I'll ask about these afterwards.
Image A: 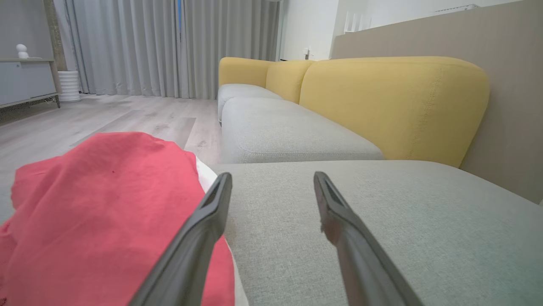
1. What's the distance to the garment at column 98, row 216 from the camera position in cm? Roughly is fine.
13 centimeters
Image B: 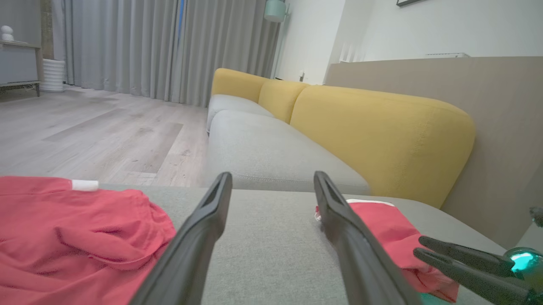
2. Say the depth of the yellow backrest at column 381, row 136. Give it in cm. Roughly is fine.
81 centimeters
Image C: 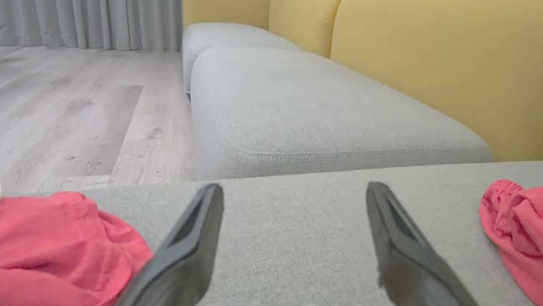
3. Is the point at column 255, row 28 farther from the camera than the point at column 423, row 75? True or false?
True
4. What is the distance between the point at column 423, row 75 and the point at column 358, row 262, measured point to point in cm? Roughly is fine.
86 centimeters
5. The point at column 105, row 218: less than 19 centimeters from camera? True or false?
False
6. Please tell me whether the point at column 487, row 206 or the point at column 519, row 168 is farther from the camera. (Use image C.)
The point at column 519, row 168
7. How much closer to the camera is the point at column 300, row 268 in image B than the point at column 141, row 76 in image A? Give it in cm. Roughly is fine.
281 centimeters
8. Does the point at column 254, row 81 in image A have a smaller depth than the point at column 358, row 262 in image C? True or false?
False
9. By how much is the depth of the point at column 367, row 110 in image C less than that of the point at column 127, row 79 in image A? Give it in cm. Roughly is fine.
228 centimeters
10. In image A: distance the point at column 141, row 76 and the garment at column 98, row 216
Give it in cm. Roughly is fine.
371 centimeters
